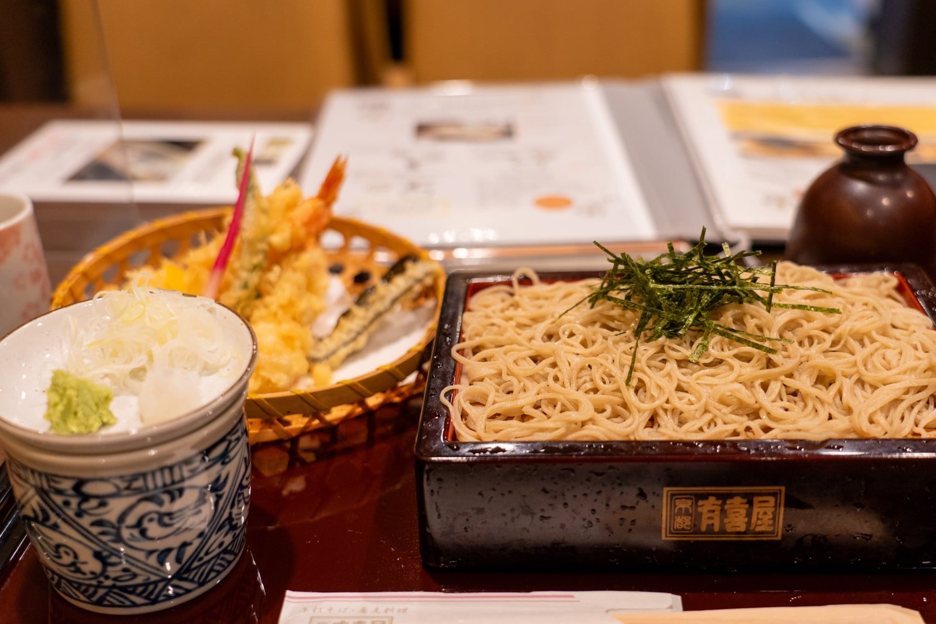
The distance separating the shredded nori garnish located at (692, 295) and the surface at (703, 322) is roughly 0.013 metres.
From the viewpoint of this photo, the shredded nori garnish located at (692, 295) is 0.528 metres away.
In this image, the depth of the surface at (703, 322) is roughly 0.523 metres.
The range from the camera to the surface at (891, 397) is 0.494 metres.
